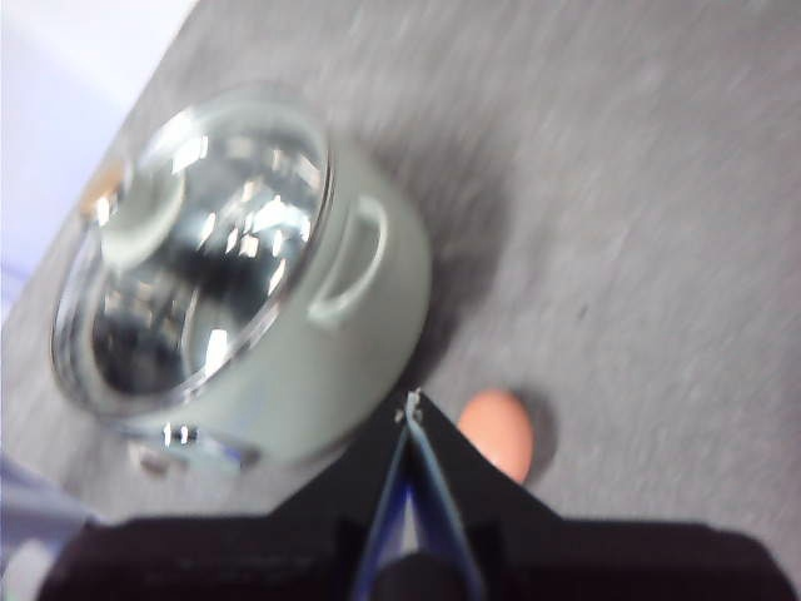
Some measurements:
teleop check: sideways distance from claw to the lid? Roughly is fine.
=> My estimate is 0.17m to the left.
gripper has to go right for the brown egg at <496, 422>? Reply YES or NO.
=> YES
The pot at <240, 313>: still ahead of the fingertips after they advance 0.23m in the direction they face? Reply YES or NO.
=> YES
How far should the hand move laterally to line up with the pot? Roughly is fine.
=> My estimate is 0.14m to the left.
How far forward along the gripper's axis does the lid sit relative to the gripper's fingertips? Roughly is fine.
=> The lid is 0.32m ahead.
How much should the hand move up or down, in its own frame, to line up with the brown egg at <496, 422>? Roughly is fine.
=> Shift 0.11m down to line up.
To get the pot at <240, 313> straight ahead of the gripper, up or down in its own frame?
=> Go down.
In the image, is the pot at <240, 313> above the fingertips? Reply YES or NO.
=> YES.
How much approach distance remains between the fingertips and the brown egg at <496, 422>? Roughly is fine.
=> About 0.15m, forward only.
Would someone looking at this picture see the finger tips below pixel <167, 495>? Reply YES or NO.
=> NO.
